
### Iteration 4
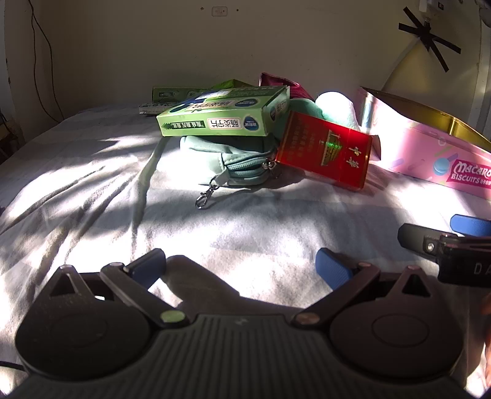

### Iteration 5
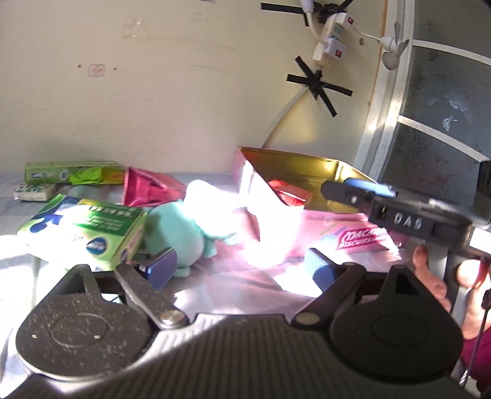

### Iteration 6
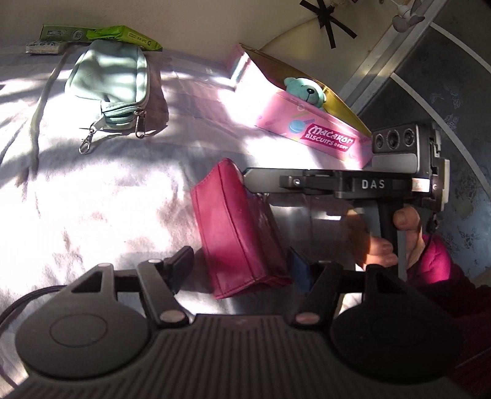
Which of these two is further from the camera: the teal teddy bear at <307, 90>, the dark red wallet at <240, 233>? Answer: teal teddy bear
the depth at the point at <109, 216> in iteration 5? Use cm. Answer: 17.7
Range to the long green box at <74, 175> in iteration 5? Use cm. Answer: 27.5
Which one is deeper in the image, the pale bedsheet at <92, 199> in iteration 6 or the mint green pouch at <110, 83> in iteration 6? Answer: mint green pouch
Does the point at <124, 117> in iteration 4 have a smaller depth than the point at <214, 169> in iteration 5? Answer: Yes.
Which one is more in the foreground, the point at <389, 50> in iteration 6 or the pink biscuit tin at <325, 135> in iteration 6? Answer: pink biscuit tin at <325, 135> in iteration 6
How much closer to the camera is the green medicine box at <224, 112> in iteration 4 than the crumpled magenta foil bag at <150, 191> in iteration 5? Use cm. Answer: 5.8
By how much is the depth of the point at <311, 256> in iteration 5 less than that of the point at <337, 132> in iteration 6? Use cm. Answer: 21.6
